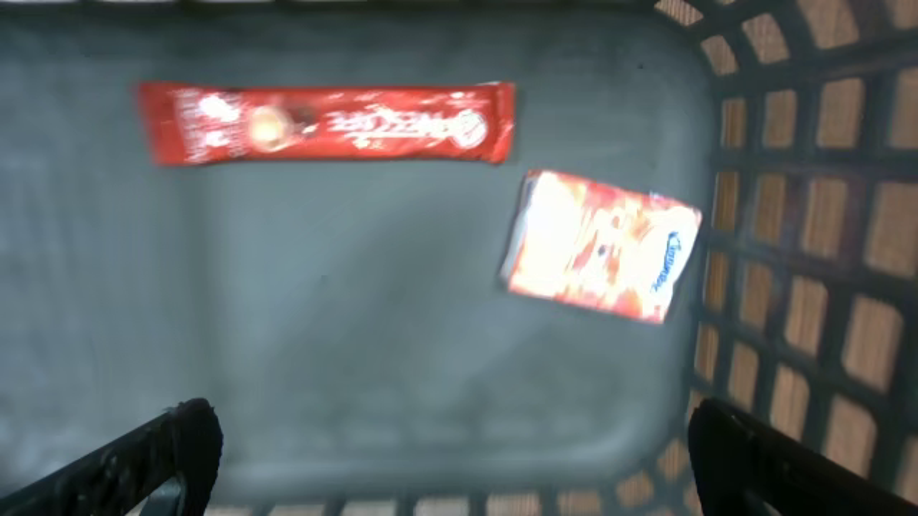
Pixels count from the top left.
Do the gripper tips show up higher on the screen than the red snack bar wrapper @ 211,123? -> No.
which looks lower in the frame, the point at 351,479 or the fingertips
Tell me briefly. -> In the frame, the point at 351,479 appears lower than the fingertips.
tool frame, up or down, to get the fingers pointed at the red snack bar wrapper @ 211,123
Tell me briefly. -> It's up.
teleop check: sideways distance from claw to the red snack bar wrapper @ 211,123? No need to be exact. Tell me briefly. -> 11cm to the left, approximately.
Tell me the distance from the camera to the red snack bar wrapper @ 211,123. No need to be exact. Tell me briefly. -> 20cm or so.
